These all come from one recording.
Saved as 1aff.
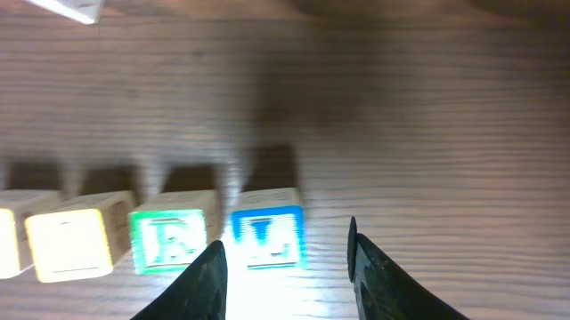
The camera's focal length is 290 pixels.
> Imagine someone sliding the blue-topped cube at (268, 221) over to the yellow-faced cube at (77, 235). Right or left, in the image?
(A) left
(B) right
(A)
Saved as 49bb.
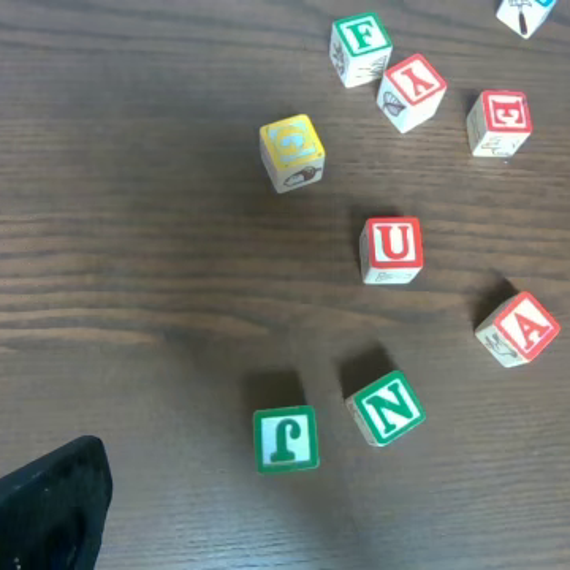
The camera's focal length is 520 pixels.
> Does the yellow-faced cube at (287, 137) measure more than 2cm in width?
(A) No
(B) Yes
(B)
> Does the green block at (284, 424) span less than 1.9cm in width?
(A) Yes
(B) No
(B)
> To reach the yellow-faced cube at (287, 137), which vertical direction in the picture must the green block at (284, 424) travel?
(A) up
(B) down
(A)
